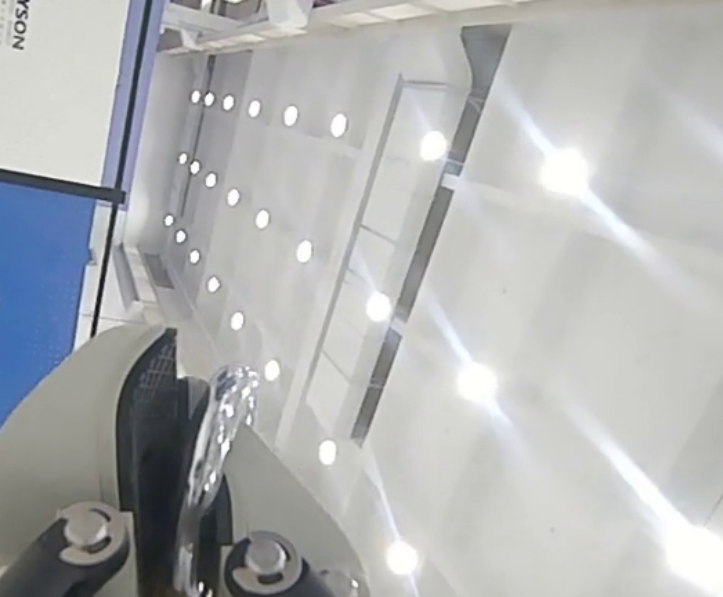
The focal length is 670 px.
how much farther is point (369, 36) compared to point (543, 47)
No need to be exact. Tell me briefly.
2.1 metres farther.
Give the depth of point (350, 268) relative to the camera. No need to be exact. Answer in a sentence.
I'd estimate 12.0 metres.
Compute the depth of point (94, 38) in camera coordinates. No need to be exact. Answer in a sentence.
It's roughly 2.9 metres from the lens.
